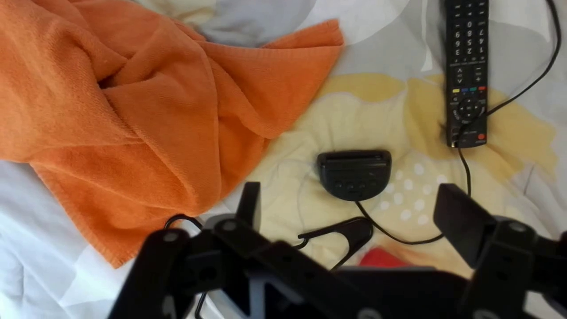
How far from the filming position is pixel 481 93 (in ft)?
1.364

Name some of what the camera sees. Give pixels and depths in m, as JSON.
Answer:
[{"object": "clock", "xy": [355, 175], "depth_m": 0.436}]

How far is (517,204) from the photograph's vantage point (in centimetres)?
45.2

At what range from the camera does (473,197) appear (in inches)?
17.90

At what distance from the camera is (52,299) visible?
1.788 ft

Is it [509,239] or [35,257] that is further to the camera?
[35,257]

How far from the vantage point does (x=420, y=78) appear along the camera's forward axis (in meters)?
0.427

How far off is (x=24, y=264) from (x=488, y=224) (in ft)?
2.164

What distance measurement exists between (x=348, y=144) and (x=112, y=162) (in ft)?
0.991

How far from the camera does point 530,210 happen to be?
45.4 cm

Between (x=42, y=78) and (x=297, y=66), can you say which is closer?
(x=42, y=78)

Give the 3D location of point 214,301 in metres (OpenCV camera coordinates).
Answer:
(-0.114, 0.225, 0.519)

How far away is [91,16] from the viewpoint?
372 millimetres

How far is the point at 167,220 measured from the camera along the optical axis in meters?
0.479

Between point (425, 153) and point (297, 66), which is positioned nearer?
point (297, 66)

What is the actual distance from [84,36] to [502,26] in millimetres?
474

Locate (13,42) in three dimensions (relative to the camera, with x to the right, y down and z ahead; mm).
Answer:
(-265, -116, 317)

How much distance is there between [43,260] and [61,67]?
387 millimetres
